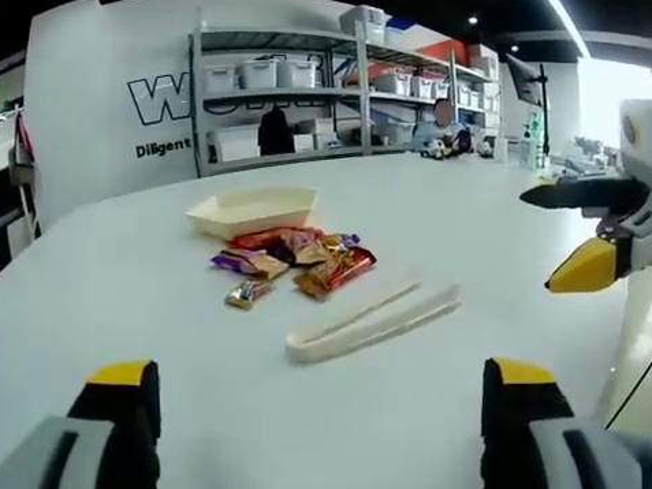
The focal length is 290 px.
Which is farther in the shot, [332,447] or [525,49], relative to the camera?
[525,49]

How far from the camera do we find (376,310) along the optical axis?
21.7cm

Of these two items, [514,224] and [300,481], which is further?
[514,224]

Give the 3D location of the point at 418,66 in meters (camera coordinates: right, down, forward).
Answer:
(1.185, -2.230, 2.995)

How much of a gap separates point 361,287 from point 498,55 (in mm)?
5741

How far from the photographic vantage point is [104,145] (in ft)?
6.043

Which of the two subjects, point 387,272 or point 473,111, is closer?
point 387,272

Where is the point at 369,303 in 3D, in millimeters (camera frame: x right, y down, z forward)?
(35, 47, 225)

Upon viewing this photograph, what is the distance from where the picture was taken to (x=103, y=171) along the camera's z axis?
6.222 feet

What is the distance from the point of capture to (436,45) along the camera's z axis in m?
3.189

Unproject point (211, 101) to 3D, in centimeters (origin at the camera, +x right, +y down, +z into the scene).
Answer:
(-99.2, -123.8, 214.6)

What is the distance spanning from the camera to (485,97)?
3591 mm

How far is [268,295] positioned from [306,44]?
288.7 centimetres

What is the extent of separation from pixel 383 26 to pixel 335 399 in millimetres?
3191

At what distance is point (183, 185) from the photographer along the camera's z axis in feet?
2.936

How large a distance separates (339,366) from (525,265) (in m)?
0.239

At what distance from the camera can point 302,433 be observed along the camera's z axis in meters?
0.123

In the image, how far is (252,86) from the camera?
1937mm

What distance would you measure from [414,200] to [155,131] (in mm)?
2507

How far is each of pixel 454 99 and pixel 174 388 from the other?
378.0cm

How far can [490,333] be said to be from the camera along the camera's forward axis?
0.180m

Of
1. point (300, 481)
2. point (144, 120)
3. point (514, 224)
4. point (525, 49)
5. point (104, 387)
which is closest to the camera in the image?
point (104, 387)

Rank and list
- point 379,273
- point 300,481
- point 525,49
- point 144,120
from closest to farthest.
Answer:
1. point 300,481
2. point 379,273
3. point 144,120
4. point 525,49
